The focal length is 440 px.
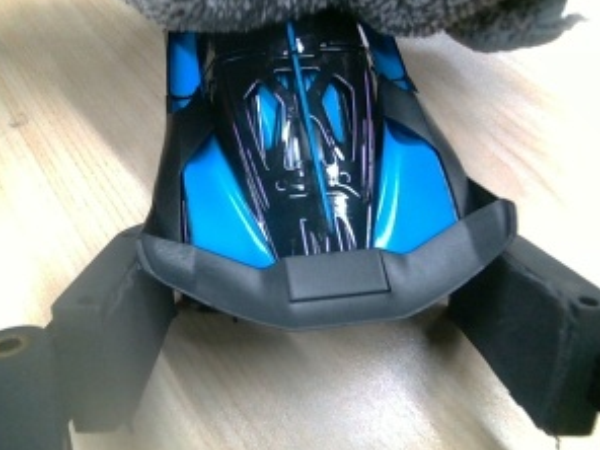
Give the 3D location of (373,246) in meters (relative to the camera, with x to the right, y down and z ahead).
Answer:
(0.012, 0.003, 0.073)

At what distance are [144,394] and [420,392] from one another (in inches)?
2.37

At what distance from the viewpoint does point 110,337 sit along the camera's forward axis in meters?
0.063

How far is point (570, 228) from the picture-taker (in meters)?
0.121

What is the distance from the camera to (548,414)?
6.9 cm

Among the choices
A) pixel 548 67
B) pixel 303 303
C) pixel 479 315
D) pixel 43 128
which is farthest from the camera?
pixel 548 67

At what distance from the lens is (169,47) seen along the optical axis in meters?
0.096

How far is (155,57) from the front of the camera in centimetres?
15.0

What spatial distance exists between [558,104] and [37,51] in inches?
6.97

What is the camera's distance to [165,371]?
9.7cm

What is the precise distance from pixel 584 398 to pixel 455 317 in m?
0.037

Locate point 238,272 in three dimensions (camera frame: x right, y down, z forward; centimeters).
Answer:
(-0.9, 0.7, 6.6)

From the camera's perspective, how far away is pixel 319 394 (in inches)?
3.79

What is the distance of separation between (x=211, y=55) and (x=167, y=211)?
0.036m

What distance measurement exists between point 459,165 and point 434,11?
3.4cm

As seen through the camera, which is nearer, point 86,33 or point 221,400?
point 221,400

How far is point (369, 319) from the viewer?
6.3cm

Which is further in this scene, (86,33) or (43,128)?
(86,33)

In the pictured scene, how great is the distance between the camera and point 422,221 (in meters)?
0.075

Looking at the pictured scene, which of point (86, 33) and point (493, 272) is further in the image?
point (86, 33)

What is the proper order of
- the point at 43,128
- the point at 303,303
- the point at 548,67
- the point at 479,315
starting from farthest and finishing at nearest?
1. the point at 548,67
2. the point at 43,128
3. the point at 479,315
4. the point at 303,303

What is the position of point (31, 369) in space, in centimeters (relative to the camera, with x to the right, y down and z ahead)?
(-3.4, 1.8, 5.3)

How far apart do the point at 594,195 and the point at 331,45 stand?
89 mm
